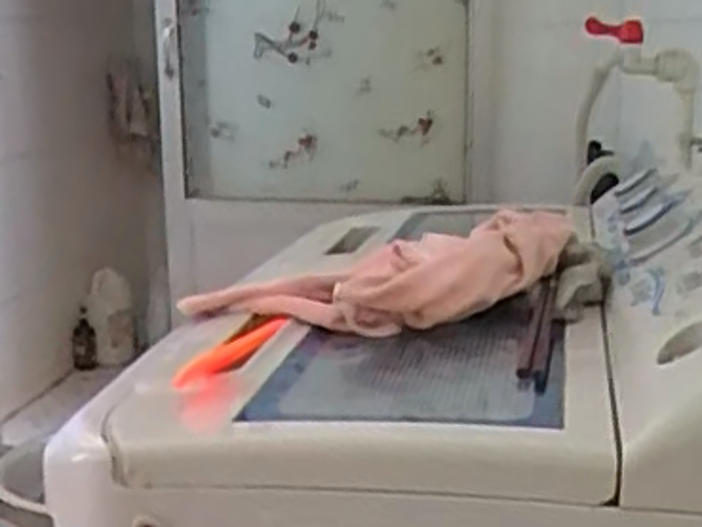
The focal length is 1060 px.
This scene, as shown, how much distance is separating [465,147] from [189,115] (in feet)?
2.243

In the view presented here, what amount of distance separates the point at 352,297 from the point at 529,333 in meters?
0.129

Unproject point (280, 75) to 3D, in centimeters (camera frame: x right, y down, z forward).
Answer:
(-14.5, -38.9, 219.3)

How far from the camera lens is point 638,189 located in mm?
1033

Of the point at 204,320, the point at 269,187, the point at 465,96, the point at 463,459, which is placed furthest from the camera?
the point at 269,187

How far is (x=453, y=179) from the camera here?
2443mm

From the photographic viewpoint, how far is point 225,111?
2383 mm

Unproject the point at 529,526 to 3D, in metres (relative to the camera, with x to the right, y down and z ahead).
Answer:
(0.093, 0.136, 0.542)

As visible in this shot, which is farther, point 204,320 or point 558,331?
point 204,320

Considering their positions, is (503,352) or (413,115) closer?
(503,352)

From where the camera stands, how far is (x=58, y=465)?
2.057ft

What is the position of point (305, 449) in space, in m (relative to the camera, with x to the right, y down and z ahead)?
(-0.024, 0.100, 0.566)

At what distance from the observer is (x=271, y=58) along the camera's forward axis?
2162 millimetres

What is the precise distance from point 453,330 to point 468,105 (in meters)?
1.497

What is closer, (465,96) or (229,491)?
(229,491)

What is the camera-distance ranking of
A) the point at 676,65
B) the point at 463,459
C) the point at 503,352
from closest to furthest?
the point at 463,459 → the point at 503,352 → the point at 676,65

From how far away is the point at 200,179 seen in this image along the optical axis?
2663mm

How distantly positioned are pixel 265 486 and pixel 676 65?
763 mm

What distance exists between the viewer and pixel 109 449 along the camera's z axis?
605 mm

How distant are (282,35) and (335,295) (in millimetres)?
1454

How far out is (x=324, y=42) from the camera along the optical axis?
81.79 inches

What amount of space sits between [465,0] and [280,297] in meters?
1.242

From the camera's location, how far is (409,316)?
747 millimetres
